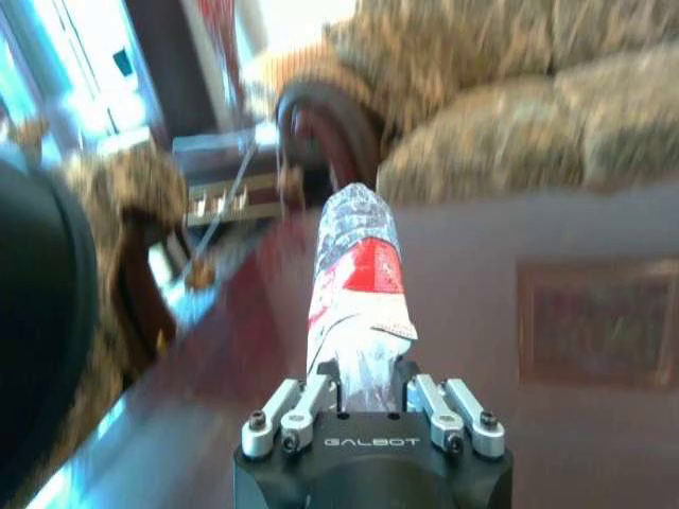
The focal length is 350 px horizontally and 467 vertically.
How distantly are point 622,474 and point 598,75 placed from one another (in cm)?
120.3

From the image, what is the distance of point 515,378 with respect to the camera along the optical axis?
0.311 m

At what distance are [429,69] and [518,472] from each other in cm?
120.4

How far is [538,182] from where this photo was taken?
878mm

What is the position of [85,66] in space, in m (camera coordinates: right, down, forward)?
(-1.554, -0.875, 2.066)

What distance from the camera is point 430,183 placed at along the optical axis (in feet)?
3.270

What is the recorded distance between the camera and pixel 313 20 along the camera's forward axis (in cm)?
192.5

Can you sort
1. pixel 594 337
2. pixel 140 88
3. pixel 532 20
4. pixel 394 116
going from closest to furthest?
pixel 594 337, pixel 394 116, pixel 532 20, pixel 140 88

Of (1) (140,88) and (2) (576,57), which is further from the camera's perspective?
(1) (140,88)

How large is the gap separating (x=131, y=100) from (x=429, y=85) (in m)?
1.795

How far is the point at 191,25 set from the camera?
2.187 m

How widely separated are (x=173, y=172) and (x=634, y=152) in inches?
46.54

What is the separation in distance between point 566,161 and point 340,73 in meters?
0.672

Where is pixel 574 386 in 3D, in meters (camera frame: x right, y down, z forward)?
(0.196, 0.081, 0.289)

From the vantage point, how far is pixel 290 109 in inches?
44.22

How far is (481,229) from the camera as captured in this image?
1.679ft

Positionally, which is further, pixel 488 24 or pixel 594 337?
pixel 488 24

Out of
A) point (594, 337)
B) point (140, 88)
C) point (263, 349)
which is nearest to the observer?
point (594, 337)

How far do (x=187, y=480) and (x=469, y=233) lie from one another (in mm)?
425

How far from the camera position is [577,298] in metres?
0.361

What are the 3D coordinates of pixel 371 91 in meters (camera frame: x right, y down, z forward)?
(0.097, -0.420, 1.150)

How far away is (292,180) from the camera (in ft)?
4.065

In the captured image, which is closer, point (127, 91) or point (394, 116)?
point (394, 116)
